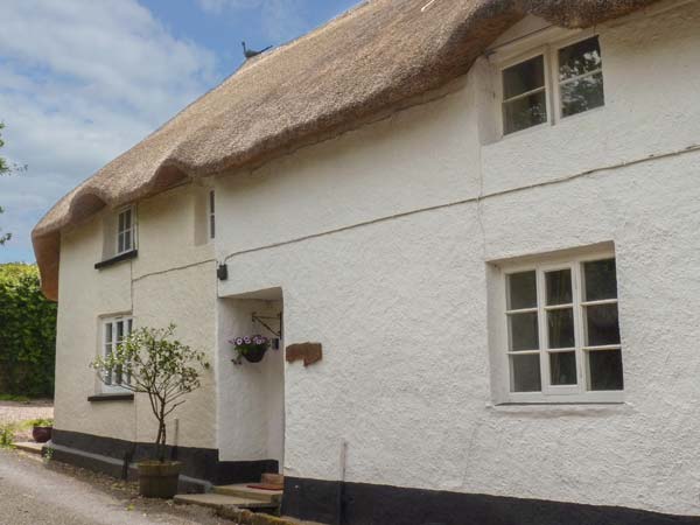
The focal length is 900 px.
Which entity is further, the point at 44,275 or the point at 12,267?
the point at 12,267

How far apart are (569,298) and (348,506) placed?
9.40ft

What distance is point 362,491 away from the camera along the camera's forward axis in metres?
7.76

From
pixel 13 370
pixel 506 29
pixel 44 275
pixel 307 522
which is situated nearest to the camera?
pixel 506 29

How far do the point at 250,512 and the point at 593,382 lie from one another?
381 centimetres

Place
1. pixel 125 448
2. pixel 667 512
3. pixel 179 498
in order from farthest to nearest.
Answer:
1. pixel 125 448
2. pixel 179 498
3. pixel 667 512

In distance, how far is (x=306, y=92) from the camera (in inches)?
353

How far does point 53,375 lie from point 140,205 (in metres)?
10.9

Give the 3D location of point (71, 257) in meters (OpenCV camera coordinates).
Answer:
(-4.42, -0.08, 14.24)

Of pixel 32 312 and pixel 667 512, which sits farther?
pixel 32 312

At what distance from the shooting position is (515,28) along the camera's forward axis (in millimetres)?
6840

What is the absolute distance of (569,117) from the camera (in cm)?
651

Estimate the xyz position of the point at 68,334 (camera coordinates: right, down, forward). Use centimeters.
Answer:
(-442, 113, 1405)

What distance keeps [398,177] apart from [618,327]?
8.01 ft

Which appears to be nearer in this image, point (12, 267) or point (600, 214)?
point (600, 214)

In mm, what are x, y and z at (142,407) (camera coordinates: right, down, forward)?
(-2671, 1874, 11555)

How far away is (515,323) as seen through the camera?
6840 millimetres

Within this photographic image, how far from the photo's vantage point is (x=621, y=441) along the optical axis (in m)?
5.81

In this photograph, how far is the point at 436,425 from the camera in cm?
710

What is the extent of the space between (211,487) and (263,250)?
2.76 metres

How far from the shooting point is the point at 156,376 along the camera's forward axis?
33.9 ft

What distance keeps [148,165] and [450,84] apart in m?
5.43

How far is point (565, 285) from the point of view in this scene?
21.3 ft
